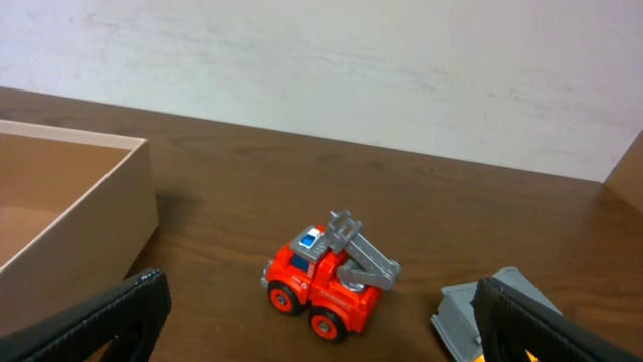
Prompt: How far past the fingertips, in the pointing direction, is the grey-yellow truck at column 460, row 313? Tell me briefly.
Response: Looks like 0.103 meters.

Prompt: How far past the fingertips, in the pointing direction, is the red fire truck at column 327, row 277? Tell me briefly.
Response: Looks like 0.127 meters.

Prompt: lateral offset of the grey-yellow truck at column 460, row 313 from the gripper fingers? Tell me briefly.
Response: For the grey-yellow truck at column 460, row 313: 0.103 meters right.

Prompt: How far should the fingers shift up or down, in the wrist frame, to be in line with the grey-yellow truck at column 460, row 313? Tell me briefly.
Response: The grey-yellow truck at column 460, row 313 is 0.115 meters down.

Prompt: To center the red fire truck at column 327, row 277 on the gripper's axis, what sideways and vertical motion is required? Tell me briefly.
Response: Go 0.006 meters right and 0.102 meters down.

